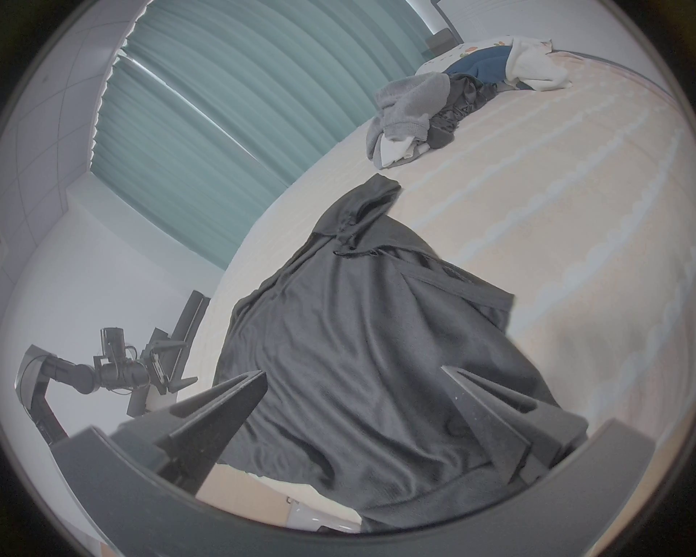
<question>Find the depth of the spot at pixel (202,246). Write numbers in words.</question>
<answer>two hundred four centimetres</answer>
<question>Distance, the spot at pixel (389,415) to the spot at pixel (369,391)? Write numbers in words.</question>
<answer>three centimetres</answer>
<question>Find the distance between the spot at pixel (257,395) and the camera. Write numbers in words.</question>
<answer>eight centimetres</answer>
